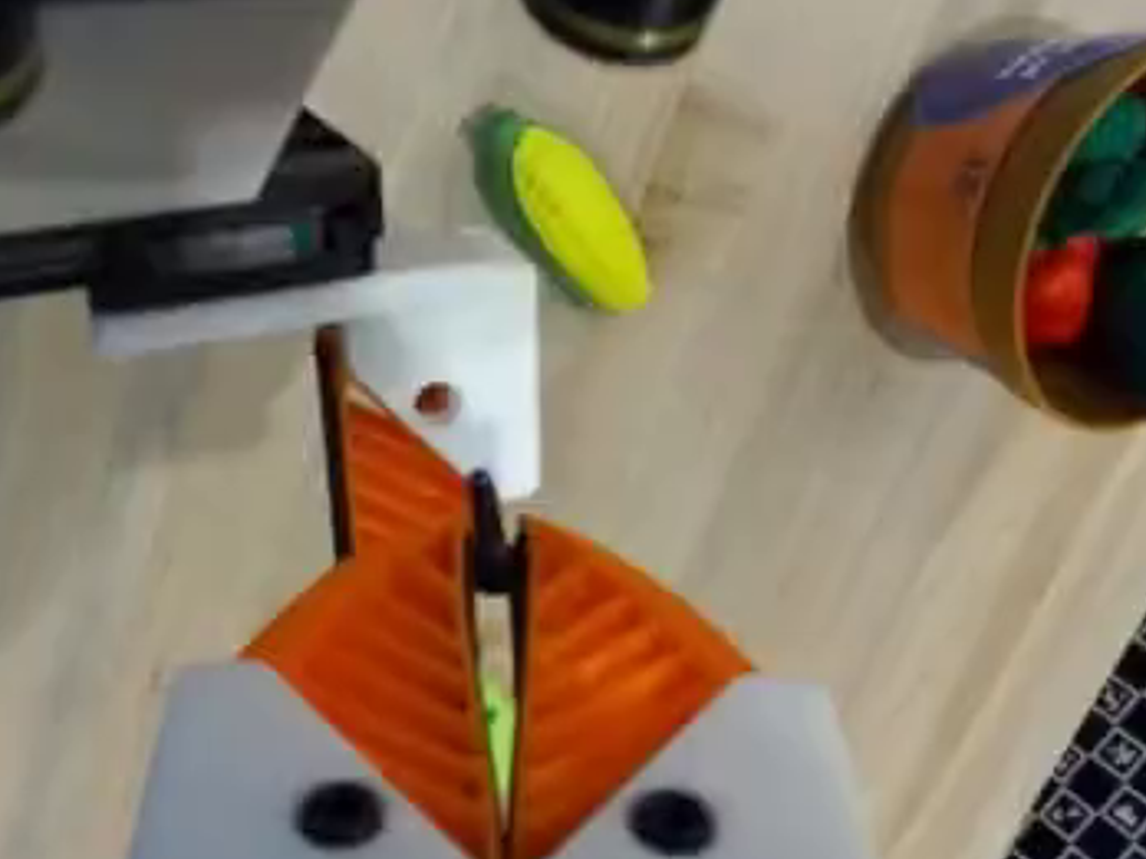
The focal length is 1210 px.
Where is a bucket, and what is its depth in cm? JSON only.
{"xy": [950, 162], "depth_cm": 43.1}
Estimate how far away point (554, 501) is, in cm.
48.8
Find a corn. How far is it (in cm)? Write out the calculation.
Position in the image: (558, 212)
Endpoints: (478, 113), (643, 306)
Apparent size = √((643 − 478)² + (306 − 113)²) = 254 px
Physical size ≈ 9.0 cm
Depth = focal length × physical size ÷ apparent size = 1210 × 9.0 ÷ 254 = 42.9 cm
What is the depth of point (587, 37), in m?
0.109
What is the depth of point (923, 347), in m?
0.526
